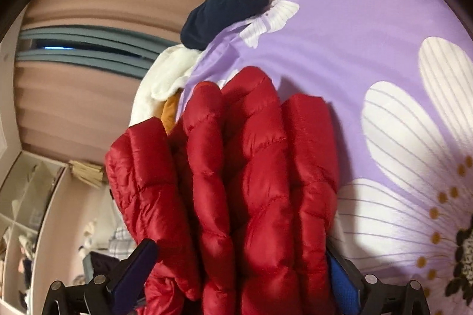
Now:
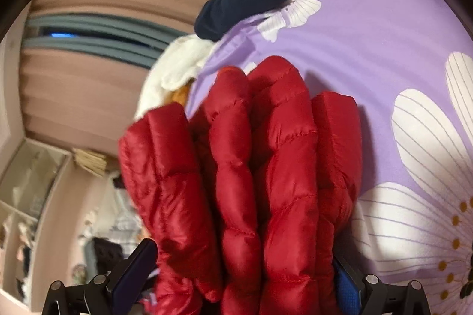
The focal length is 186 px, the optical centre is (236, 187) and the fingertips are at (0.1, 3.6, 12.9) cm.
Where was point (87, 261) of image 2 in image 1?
[86, 272]
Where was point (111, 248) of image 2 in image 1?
[108, 261]
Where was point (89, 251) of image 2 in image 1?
[87, 263]
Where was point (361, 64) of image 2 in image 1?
[332, 63]
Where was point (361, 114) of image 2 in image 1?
[330, 112]
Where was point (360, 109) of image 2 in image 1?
[329, 108]
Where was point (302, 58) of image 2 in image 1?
[279, 63]
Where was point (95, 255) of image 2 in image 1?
[93, 267]
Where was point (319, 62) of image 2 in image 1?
[295, 65]
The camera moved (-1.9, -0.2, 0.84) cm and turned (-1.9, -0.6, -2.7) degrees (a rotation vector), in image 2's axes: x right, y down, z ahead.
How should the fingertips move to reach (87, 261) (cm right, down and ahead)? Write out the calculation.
Match in image 1: (86, 272)
Lens distortion: too large to triangulate
Estimated depth ≈ 17.6 cm
Right of the camera ≈ -20.4 cm
Down from the camera ≈ 10.1 cm
Offset = (right, down, depth) - fingertips = (-20.4, 10.1, 17.6) - (0.1, 3.6, 12.9) = (-20.5, 6.5, 4.7) cm
If I closed now, would that point be between the fingertips? no
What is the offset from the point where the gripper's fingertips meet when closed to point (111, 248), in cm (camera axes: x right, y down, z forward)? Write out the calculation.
Match in image 1: (108, 261)
Lens distortion: too large to triangulate
Estimated depth ≈ 23.6 cm
Right of the camera ≈ -20.1 cm
Down from the camera ≈ 9.8 cm
Offset = (right, down, depth) - fingertips = (-20.1, 9.8, 23.6) - (0.1, 3.6, 12.9) = (-20.2, 6.2, 10.7) cm
If I closed now, would that point be between the fingertips? no
